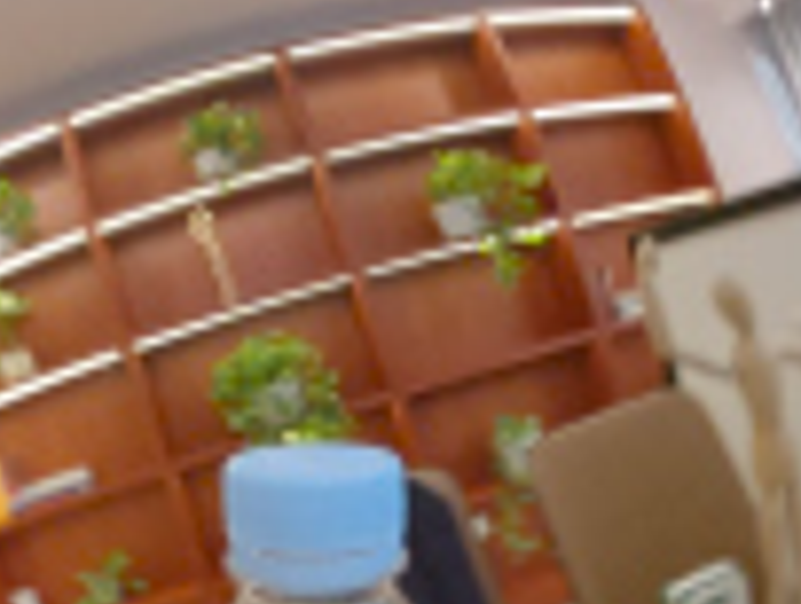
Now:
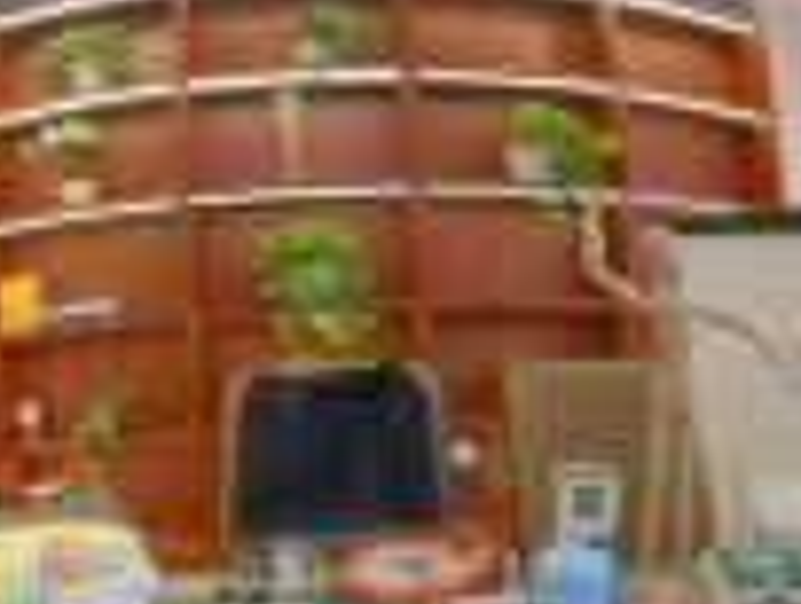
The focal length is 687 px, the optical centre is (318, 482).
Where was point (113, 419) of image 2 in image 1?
[114, 590]
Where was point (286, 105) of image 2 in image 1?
[202, 224]
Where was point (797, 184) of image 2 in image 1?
[721, 154]
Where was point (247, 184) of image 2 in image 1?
[184, 315]
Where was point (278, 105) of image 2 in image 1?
[194, 225]
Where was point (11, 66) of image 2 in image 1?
out of view
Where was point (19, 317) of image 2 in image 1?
out of view
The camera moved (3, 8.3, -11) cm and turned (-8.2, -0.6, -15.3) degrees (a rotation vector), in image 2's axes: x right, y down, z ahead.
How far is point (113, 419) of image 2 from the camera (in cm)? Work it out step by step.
In image 1: (114, 590)
Lens distortion: too large to triangulate
Depth ≈ 254.8 cm
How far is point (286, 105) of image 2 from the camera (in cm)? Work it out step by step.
In image 1: (202, 224)
Lens distortion: too large to triangulate
Depth ≈ 218.1 cm
